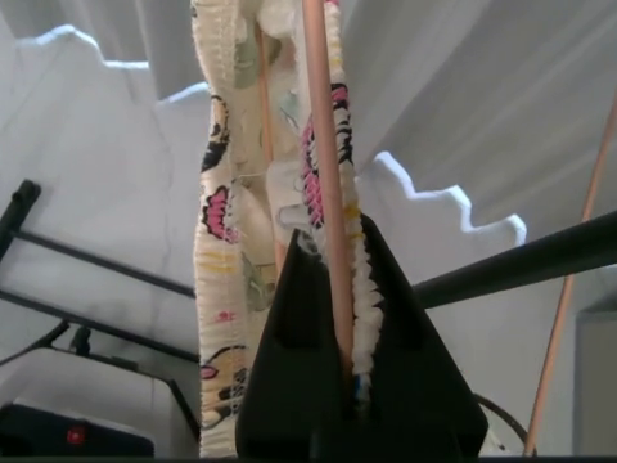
[request] Relative to the camera, is pixel (x=519, y=234) farther off than pixel (x=476, y=104)?
[reply] Yes
[request] Camera-to-pixel (x=99, y=59) range?
[reply] 116.0 centimetres
[request] how far away is pixel (x=45, y=28) from the camera in this shot
[reply] 112.0 centimetres
[request] How far does pixel (x=519, y=234) sit from pixel (x=45, y=28)?
[reply] 150.5 centimetres
[request] distance camera pixel (x=459, y=346)
[reply] 119.6 centimetres
[request] Is pixel (x=124, y=39) out past 66 centimetres from the camera?
[reply] Yes
